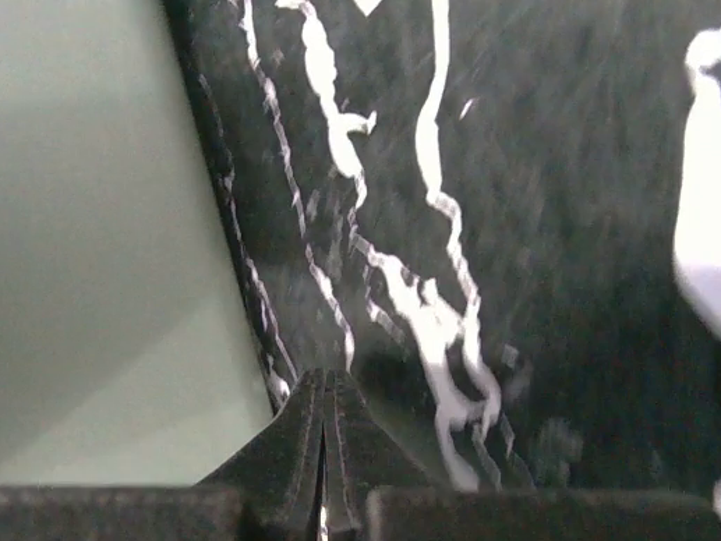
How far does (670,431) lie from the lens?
0.077m

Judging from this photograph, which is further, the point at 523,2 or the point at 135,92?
the point at 135,92

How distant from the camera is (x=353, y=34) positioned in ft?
0.337

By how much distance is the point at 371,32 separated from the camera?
3.88 inches

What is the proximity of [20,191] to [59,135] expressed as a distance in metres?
0.016

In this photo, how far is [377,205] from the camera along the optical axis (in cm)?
11.5

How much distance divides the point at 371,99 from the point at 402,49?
0.040ft

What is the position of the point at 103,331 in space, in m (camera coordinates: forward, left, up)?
(0.152, 0.066, -0.016)

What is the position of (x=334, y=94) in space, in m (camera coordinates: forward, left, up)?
(0.114, 0.005, 0.033)

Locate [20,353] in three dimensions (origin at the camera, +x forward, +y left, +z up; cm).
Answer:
(13.8, 8.0, -2.0)

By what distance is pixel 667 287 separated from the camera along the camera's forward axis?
71 millimetres

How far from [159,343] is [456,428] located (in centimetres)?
8.8

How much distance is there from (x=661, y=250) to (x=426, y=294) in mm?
47

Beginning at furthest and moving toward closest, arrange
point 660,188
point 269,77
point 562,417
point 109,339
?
point 109,339 → point 269,77 → point 562,417 → point 660,188

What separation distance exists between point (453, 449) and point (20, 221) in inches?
4.26

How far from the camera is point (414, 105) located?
9.6 cm

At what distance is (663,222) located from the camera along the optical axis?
68 millimetres

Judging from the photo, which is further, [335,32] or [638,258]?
[335,32]

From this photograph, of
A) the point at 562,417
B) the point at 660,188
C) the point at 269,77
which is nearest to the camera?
the point at 660,188

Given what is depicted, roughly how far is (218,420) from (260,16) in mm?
117

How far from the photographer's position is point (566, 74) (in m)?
0.072

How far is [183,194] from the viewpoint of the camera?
0.536 ft

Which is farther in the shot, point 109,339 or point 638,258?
point 109,339
